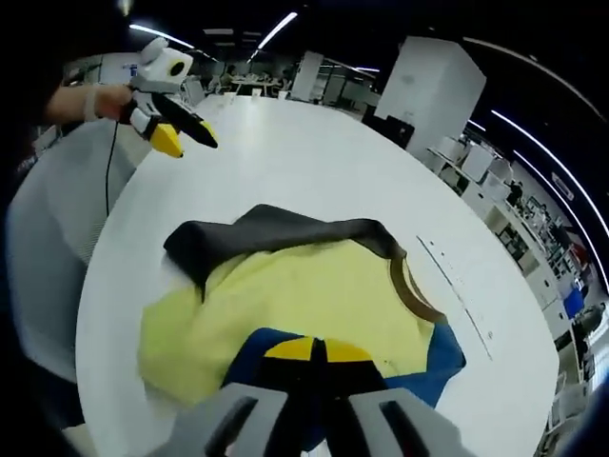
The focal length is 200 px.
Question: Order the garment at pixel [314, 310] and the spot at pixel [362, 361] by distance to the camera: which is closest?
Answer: Looks like the spot at pixel [362, 361].

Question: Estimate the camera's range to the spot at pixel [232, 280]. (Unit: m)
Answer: Its depth is about 0.173 m.

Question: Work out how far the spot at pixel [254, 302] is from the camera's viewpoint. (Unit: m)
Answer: Its depth is about 0.172 m.

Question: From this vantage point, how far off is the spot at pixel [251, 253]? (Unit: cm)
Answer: Roughly 18.9 cm from the viewpoint.

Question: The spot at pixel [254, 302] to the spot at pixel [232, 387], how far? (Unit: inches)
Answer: About 4.8 in, straight-line.

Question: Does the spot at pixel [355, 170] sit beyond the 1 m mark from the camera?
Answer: no

